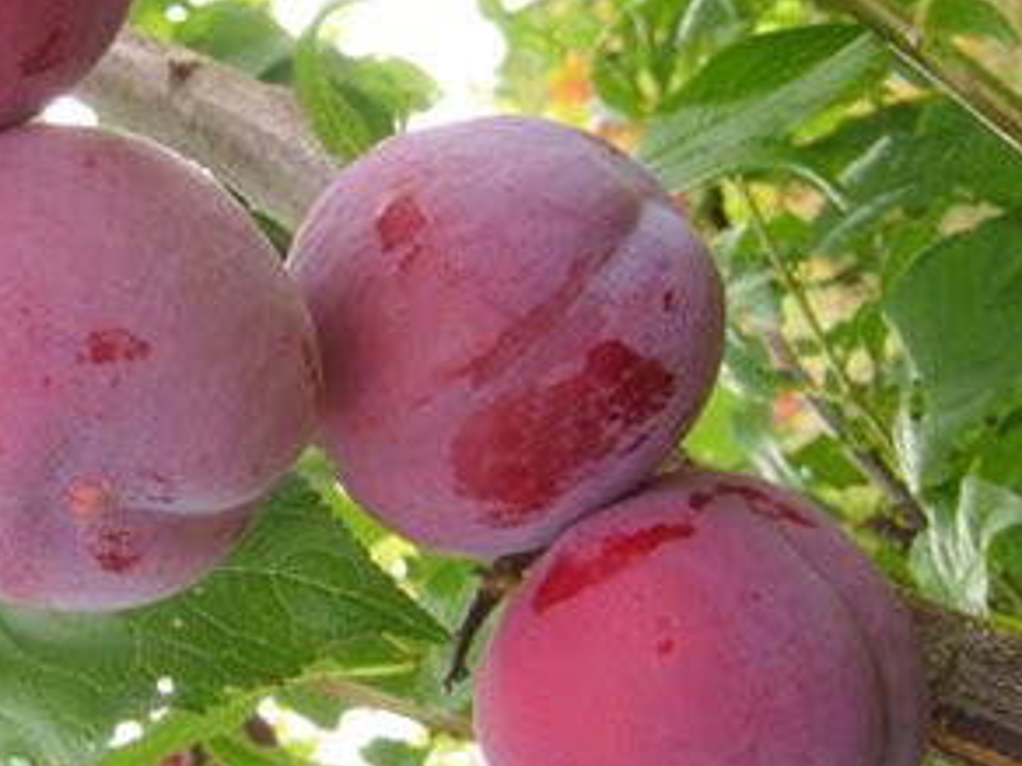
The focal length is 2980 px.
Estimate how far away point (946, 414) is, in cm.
40.2
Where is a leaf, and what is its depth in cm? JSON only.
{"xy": [113, 655], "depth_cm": 34.4}
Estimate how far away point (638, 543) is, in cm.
30.6
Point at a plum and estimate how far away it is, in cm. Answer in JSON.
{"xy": [68, 369], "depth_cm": 27.4}
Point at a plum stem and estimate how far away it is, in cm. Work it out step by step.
Position in the image: (484, 606)
Endpoints: (446, 687), (516, 554)
Size in the image = sqrt((516 - 446)^2 + (687 - 554)^2) = 150 px
True size ≈ 1.6 cm
Depth = focal length * true size / size in the image = 2980 * 1.6 / 150 = 31.8 cm
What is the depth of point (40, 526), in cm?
28.4
